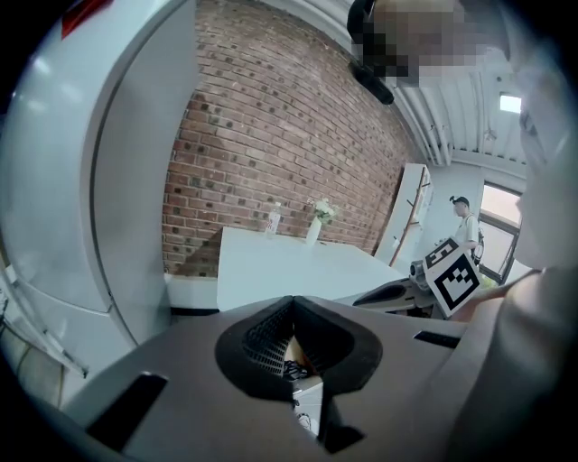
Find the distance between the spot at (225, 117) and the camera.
around 22.0 in
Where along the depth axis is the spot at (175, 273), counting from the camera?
around 28.0 in
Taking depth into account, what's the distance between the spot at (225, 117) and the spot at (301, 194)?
around 25.6 in
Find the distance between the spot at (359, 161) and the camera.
around 41.0 in
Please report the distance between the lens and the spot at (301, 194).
around 36.1 in
